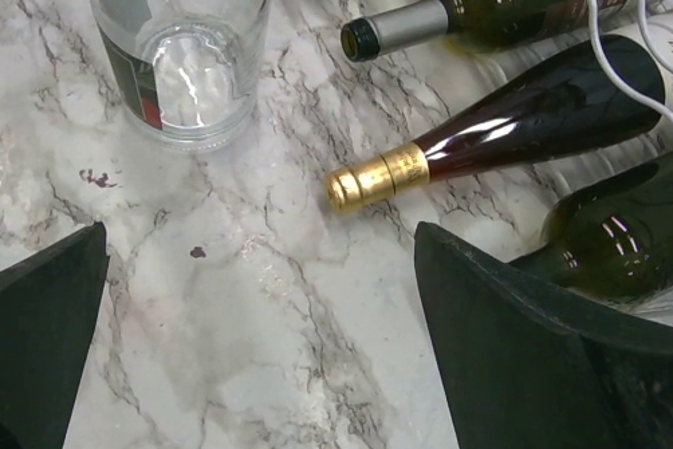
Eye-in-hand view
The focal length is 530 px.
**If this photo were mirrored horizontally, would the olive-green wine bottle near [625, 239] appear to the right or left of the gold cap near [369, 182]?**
Left

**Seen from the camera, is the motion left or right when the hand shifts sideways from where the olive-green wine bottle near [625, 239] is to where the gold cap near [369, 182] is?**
Left

